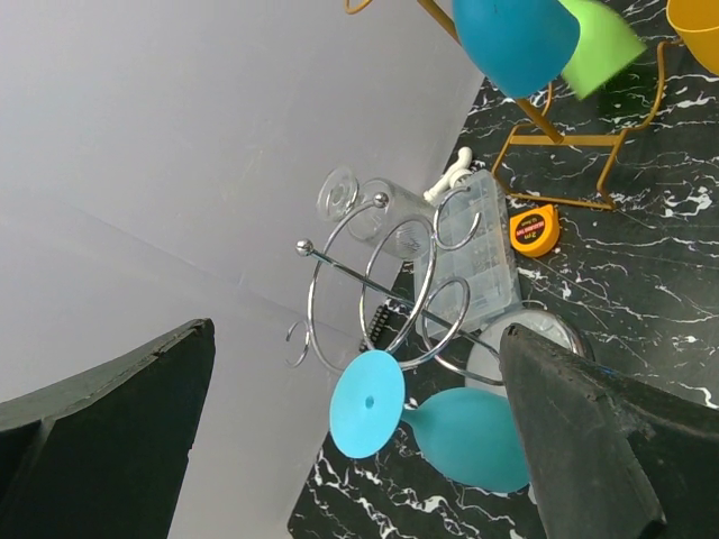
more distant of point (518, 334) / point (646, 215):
point (646, 215)
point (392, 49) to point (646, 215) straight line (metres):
0.42
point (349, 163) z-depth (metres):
0.70
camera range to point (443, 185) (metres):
0.73
